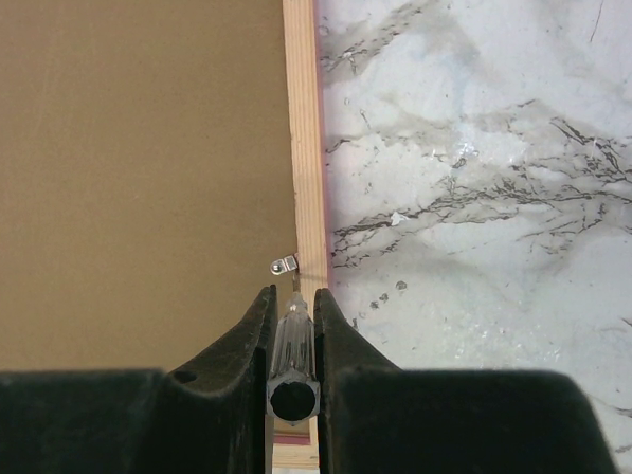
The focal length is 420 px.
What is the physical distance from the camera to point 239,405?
0.060 m

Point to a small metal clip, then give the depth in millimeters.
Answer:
[284,265], 226 millimeters

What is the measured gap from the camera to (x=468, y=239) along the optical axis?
225 mm

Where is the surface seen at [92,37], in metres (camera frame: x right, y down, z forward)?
(-0.127, -0.113, 0.235)

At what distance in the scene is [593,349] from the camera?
0.722 feet

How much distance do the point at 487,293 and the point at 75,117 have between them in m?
0.256

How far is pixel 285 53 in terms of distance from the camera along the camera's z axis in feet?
0.718

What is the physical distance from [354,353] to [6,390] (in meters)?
0.064

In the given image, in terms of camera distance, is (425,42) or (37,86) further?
(37,86)

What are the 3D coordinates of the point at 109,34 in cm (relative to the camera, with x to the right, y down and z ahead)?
(-11.6, -11.4, 23.4)

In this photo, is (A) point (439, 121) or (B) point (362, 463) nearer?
(B) point (362, 463)

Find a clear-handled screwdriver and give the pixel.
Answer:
(294, 338)

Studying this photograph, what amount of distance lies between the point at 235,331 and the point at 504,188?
0.174 m

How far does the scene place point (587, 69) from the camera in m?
0.206

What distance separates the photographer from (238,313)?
0.775ft

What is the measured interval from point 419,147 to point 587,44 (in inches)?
3.70

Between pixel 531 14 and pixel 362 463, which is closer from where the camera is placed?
pixel 362 463

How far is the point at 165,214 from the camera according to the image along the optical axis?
0.238 m

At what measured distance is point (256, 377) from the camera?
0.080 meters
